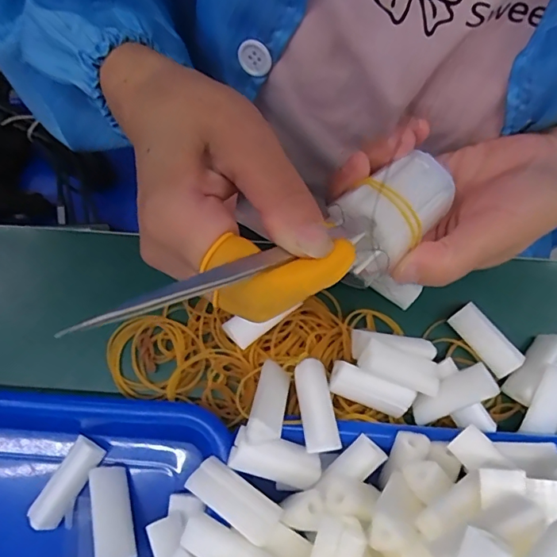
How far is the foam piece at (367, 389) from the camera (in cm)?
26.0
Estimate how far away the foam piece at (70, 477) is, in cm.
25.4
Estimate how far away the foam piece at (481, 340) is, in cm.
28.7
